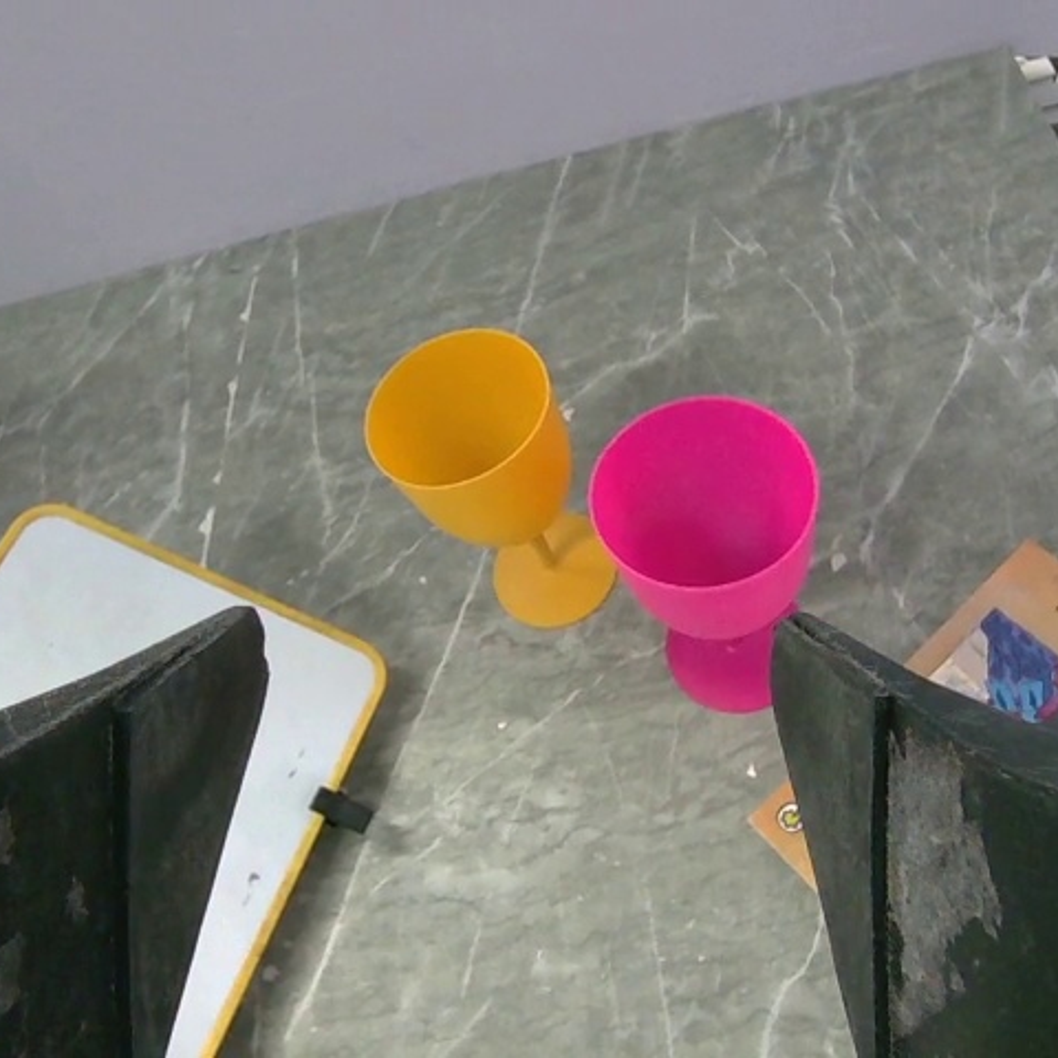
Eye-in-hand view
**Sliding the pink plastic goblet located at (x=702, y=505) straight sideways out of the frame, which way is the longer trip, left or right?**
left

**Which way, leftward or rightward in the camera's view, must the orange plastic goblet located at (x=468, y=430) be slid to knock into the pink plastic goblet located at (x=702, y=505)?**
rightward

